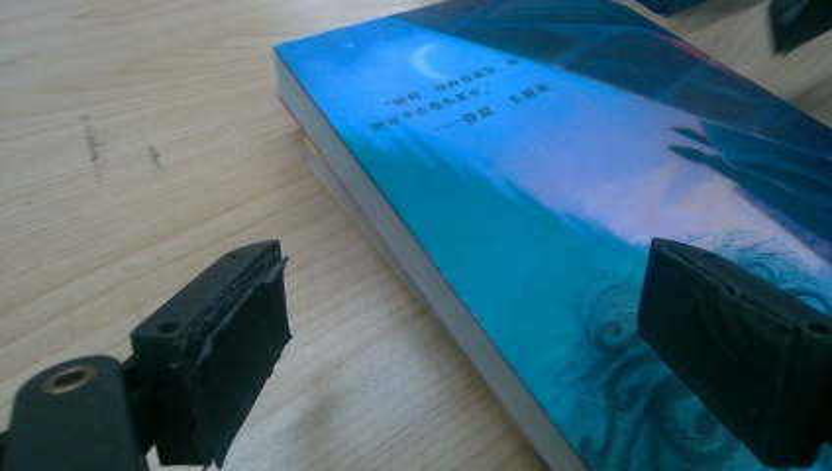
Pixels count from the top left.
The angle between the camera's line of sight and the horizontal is 57 degrees.
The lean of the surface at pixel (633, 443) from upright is 87 degrees.
